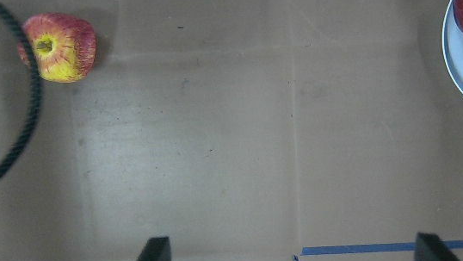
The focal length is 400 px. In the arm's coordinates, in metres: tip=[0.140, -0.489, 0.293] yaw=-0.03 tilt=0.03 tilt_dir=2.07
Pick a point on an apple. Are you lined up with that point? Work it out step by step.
Apple: at (63, 40)
Where the gripper would land: (277, 132)
Offset right in the image ≈ -0.203 m
Offset up in the image ≈ 0.103 m
Image right, in the arm's axes = (cos(yaw), sin(yaw)) = (cos(-0.03), sin(-0.03)) = (1.000, -0.030)
Image up, in the arm's axes = (-sin(yaw), cos(yaw)) = (0.030, 1.000)
Move = offset right × image right + offset up × image up = -0.203 × (1.000, -0.030) + 0.103 × (0.030, 1.000) = (-0.200, 0.109) m
Goal = tip + move = (0.140, -0.489) + (-0.200, 0.109) = (-0.060, -0.380) m
Length of the move = √((-0.200)² + 0.109²) = 0.228 m
Lined up (within 0.02 m)? 0.228 ≥ 0.02, so no
